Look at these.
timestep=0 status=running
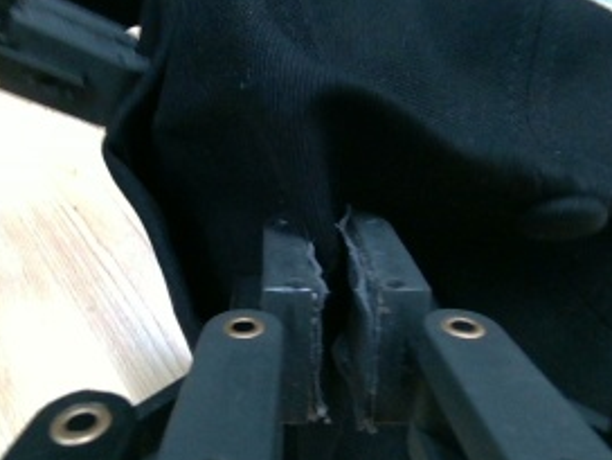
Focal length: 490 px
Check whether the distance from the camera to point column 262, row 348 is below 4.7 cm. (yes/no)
No.
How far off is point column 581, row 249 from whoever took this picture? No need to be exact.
12 cm.
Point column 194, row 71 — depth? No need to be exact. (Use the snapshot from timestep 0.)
10 cm.
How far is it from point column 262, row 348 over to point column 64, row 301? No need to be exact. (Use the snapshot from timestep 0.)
17 cm.
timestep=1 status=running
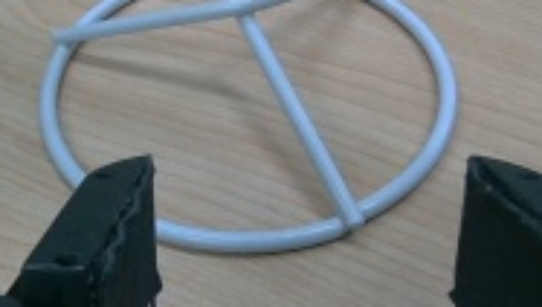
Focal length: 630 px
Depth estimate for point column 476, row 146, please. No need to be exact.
19 cm.
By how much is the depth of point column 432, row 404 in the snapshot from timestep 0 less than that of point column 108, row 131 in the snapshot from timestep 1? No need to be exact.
13 cm.
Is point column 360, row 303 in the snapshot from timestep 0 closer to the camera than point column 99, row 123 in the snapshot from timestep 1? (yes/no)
Yes.
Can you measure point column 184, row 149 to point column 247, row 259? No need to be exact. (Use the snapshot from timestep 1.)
4 cm.
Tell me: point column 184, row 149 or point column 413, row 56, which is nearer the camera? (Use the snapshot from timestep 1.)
Point column 184, row 149.
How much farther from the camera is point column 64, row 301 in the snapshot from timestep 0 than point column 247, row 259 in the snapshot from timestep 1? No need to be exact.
4 cm.
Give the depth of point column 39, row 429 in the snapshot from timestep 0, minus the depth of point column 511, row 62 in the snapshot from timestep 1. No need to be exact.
-16 cm.
